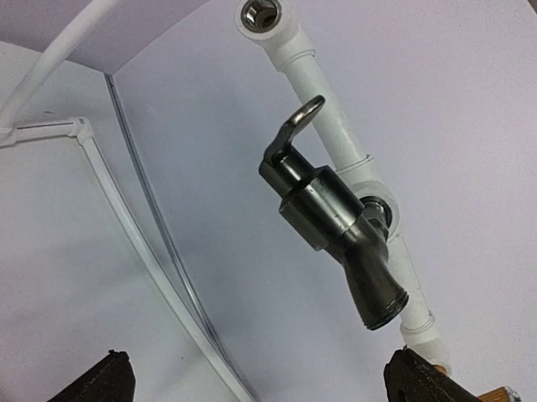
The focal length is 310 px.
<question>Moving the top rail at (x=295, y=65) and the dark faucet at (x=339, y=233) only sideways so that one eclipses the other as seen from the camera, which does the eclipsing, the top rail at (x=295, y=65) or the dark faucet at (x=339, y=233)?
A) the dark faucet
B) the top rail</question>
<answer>A</answer>
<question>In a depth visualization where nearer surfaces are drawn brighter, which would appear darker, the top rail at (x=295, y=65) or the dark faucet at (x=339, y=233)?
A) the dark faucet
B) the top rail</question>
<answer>B</answer>
